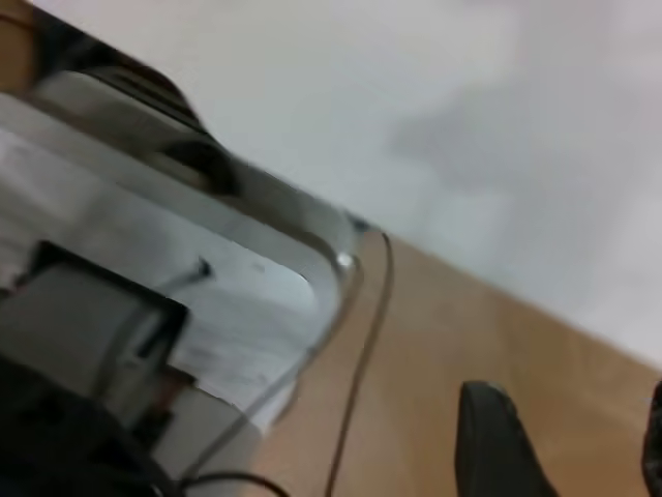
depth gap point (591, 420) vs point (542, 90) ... 0.9m
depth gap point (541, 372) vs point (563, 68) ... 0.9m
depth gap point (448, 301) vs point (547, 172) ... 0.9m
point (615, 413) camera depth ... 1.3m
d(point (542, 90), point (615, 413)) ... 1.1m
